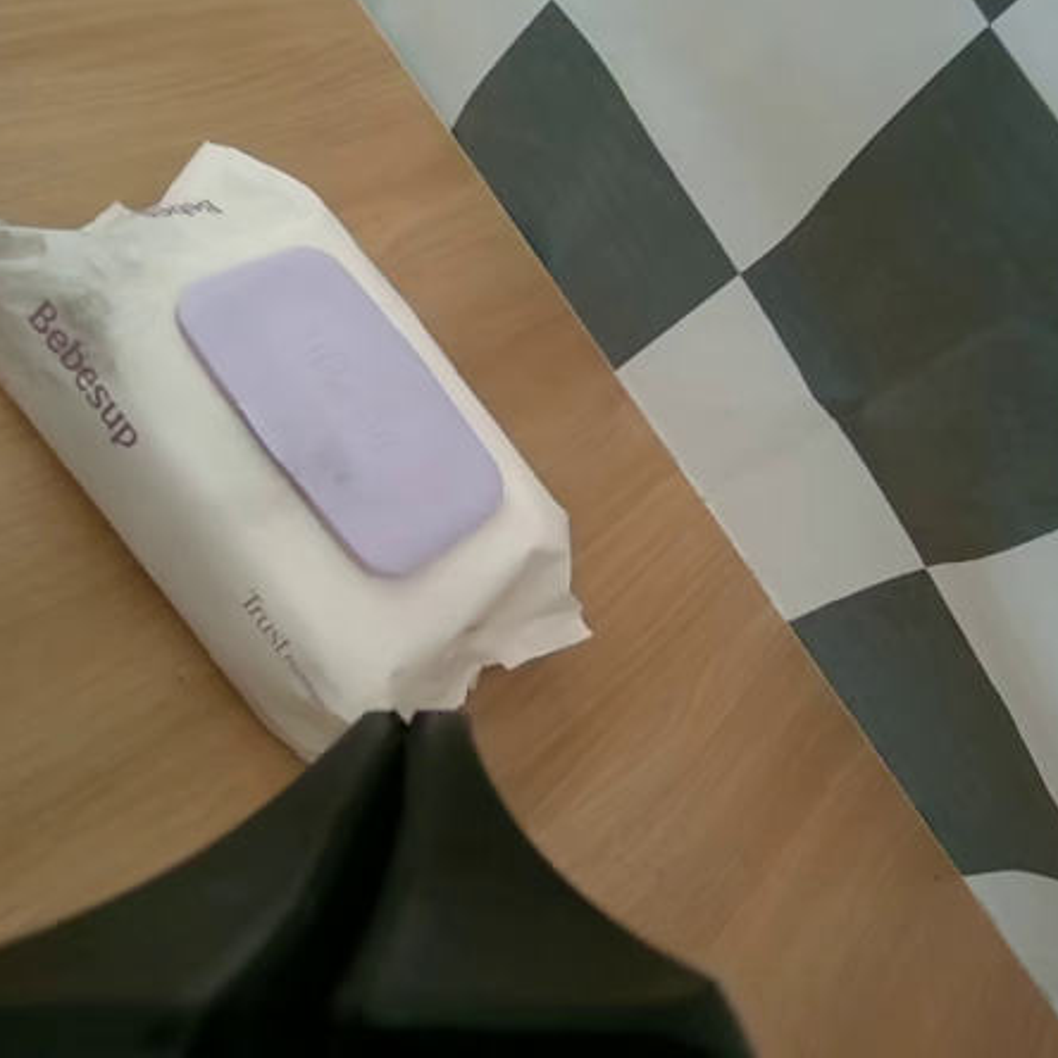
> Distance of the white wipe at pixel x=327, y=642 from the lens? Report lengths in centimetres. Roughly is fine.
27 cm
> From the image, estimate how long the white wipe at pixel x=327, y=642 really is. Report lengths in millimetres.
191 mm
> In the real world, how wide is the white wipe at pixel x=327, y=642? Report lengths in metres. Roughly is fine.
0.12 m
